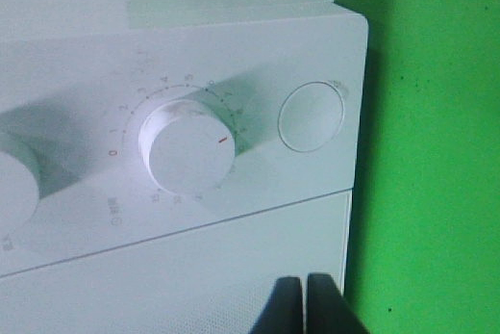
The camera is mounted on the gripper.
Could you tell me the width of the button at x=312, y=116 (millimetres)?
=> 34 millimetres or so.
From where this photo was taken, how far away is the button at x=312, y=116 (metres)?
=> I'd estimate 0.23 metres.
